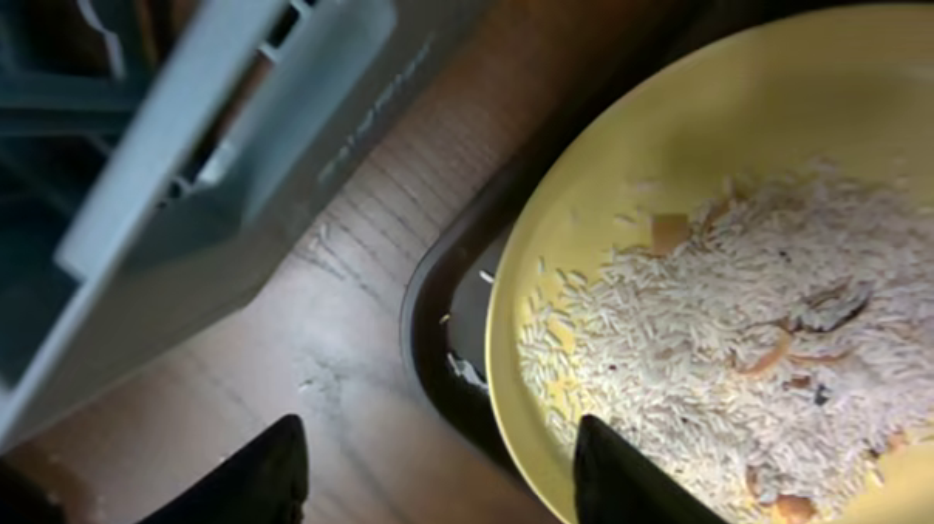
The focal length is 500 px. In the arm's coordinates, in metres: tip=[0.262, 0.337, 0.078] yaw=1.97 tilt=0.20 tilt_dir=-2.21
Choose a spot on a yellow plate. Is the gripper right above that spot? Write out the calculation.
Yellow plate: pixel (804, 90)
Going straight down, the gripper lands at: (460, 318)
Offset right in the image: about 0.096 m
Offset up in the image: about 0.073 m
Image right, in the arm's axes = (cos(yaw), sin(yaw)) = (cos(1.97), sin(1.97)) = (-0.389, 0.921)
Image up, in the arm's axes = (-sin(yaw), cos(yaw)) = (-0.921, -0.389)
Move = offset right * image right + offset up * image up = 0.096 * (-0.389, 0.921) + 0.073 * (-0.921, -0.389) = (-0.105, 0.060) m
Target = tip + move = (0.262, 0.337) + (-0.105, 0.060) = (0.157, 0.397) m
Distance to move = sqrt((-0.105)^2 + 0.060^2) = 0.121 m
Lined up (within 0.02 m)? 0.121 >= 0.02, so no
